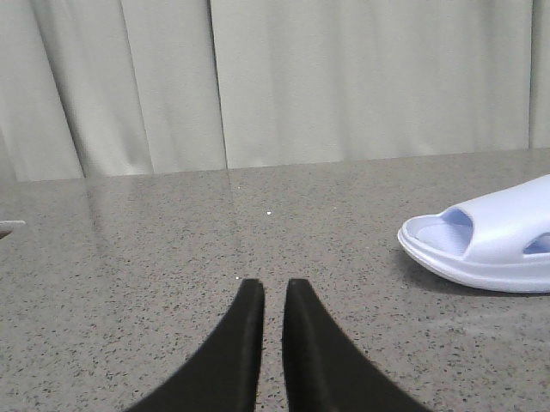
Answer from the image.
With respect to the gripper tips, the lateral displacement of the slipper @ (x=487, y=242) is 14 centimeters right.
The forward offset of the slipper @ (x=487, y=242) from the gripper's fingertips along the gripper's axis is 15 centimeters.
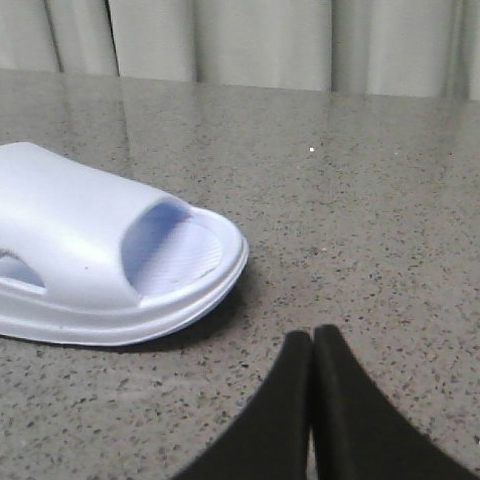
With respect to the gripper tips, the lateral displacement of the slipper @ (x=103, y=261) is 8 centimeters left.
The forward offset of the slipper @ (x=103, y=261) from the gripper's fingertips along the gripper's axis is 9 centimeters.
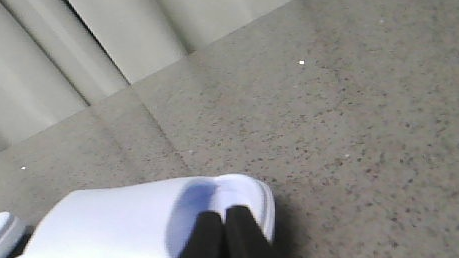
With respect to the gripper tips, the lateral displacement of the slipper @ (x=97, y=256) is 6 centimeters left.
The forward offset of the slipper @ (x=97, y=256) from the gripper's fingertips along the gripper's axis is 10 centimeters.
